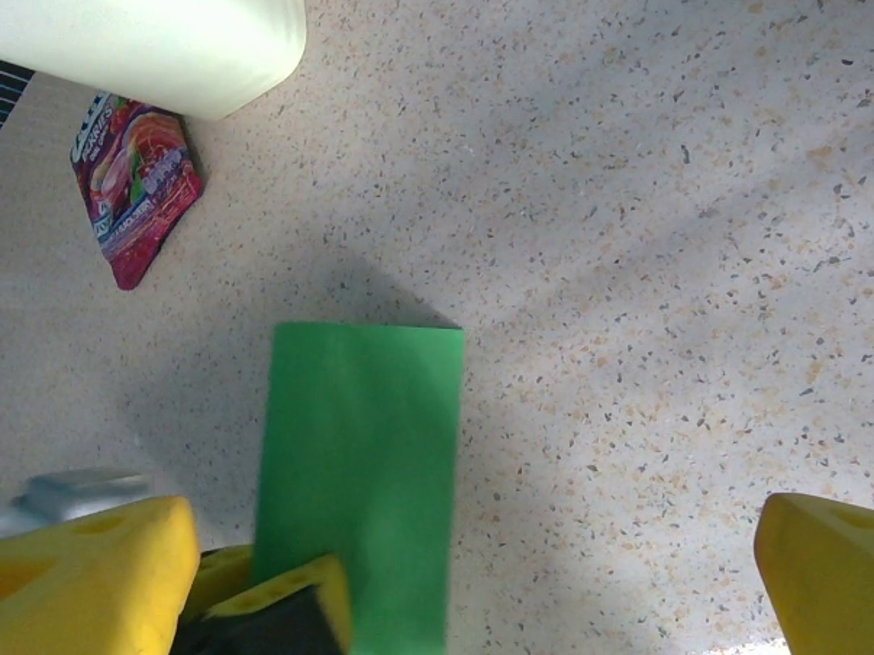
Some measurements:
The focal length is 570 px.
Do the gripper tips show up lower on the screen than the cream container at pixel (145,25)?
yes
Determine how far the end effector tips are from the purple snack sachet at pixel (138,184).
40.7 centimetres
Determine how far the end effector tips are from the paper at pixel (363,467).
16.0 centimetres
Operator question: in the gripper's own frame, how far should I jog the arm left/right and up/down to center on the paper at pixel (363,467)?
left 4.6 centimetres; down 9.5 centimetres
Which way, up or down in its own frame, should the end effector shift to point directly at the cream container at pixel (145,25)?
up
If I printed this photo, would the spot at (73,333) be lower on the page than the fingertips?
no
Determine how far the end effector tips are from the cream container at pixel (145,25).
31.8 centimetres
